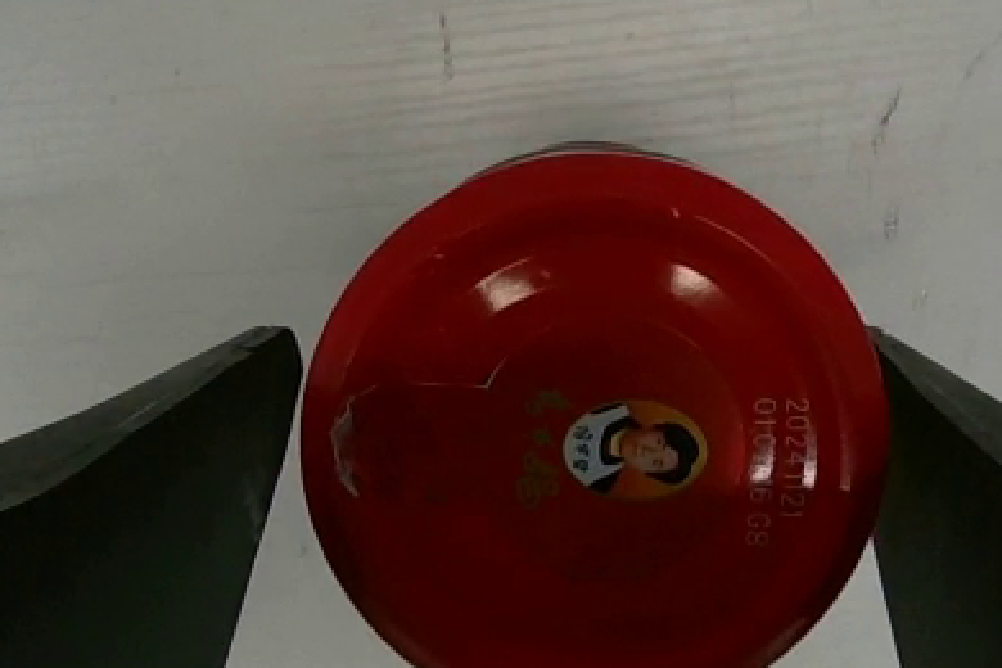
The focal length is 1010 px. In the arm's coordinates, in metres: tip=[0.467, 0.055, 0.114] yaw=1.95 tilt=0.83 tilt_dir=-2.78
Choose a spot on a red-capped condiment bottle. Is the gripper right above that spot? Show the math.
Red-capped condiment bottle: at (592, 438)
Spot straight below the gripper: (569, 356)
Error right in the picture ≈ 0.003 m
Error up in the picture ≈ -0.002 m
Picture right, in the arm's axes = (cos(yaw), sin(yaw)) = (cos(1.95), sin(1.95)) = (-0.370, 0.929)
Picture up, in the arm's axes = (-sin(yaw), cos(yaw)) = (-0.929, -0.370)
Move = error right × picture right + error up × picture up = 0.003 × (-0.370, 0.929) + (-0.002) × (-0.929, -0.370) = (0.001, 0.004) m
New position = tip + move = (0.467, 0.055) + (0.001, 0.004) = (0.468, 0.059) m
Length of the move = √(0.001² + 0.004²) = 0.004 m
Lined up (within 0.02 m)? 0.004 < 0.02, so yes
